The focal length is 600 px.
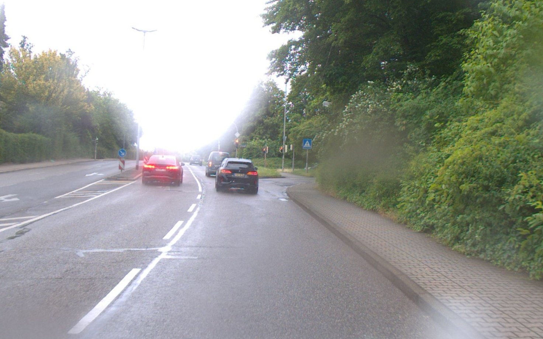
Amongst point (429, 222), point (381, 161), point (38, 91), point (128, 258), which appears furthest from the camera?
point (38, 91)

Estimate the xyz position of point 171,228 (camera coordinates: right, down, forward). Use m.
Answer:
(-2.13, 1.20, 12.81)

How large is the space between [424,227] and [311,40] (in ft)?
52.2

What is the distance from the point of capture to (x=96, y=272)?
26.2 ft

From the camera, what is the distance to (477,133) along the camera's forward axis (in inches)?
392

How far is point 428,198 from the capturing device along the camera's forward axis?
12.3 m

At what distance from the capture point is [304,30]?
26.9m

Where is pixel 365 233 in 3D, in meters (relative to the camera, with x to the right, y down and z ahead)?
(1.82, 1.19, 11.54)

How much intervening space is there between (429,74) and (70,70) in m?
48.3

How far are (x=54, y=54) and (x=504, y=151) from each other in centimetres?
6101

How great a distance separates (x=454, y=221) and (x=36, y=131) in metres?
54.4

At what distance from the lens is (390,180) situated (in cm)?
1616

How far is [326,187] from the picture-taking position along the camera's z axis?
94.7ft

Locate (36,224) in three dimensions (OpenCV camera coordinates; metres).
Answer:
(-5.08, 1.13, 13.01)

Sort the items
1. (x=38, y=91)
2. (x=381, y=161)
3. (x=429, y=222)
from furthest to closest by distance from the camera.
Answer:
(x=38, y=91) > (x=381, y=161) > (x=429, y=222)

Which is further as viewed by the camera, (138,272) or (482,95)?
(482,95)

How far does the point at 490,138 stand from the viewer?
9.49 m

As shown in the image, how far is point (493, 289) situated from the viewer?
6.63 metres

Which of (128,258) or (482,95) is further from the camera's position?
(482,95)

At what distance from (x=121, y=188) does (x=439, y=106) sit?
14.6 meters

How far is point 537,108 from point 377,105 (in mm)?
12372

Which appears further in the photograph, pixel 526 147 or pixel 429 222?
pixel 429 222

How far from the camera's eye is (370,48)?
27.4 meters
